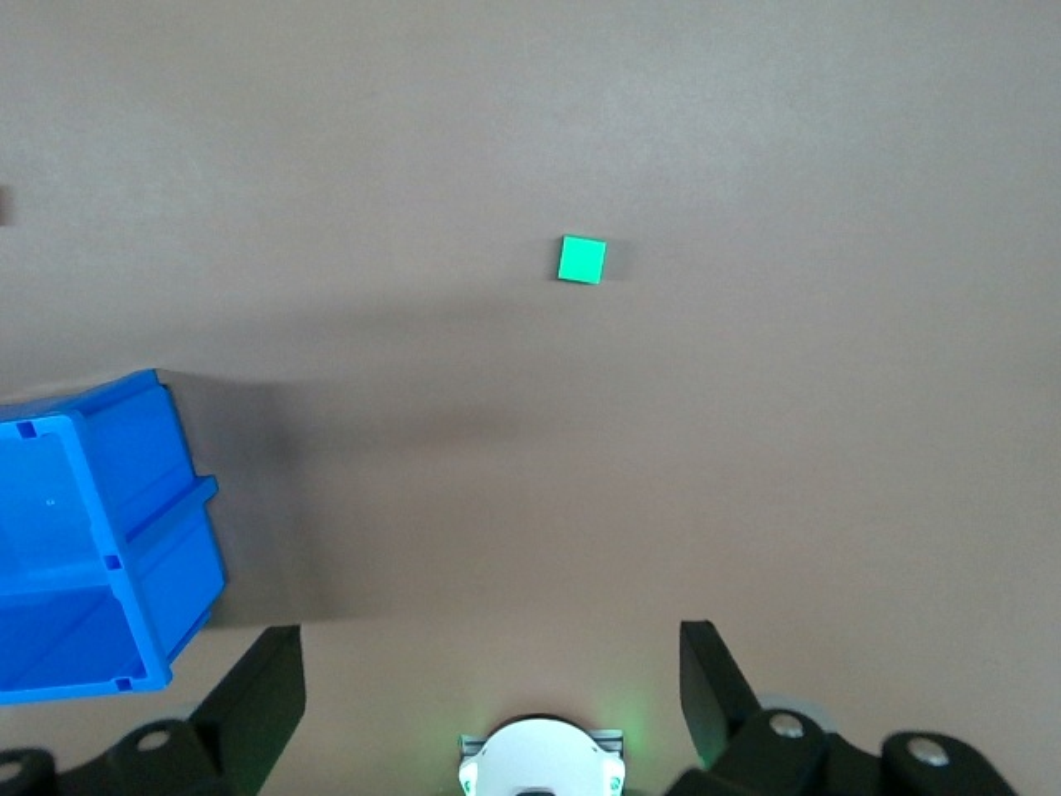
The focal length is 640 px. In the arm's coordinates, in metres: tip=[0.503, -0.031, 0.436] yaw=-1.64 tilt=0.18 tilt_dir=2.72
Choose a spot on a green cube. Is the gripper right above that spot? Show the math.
Green cube: at (581, 252)
Where the gripper would land: (548, 329)
Gap right in the image ≈ 0.029 m
Gap up in the image ≈ 0.070 m
Image right, in the arm's axes = (cos(yaw), sin(yaw)) = (cos(-1.64), sin(-1.64)) = (-0.069, -0.998)
Image up, in the arm's axes = (-sin(yaw), cos(yaw)) = (0.998, -0.069)
Move = gap right × image right + gap up × image up = 0.029 × (-0.069, -0.998) + 0.070 × (0.998, -0.069) = (0.068, -0.034) m
New position = tip + move = (0.503, -0.031) + (0.068, -0.034) = (0.571, -0.065) m
Distance to move = √(0.068² + (-0.034)²) = 0.076 m
Lined up (within 0.02 m)? 0.076 ≥ 0.02, so no
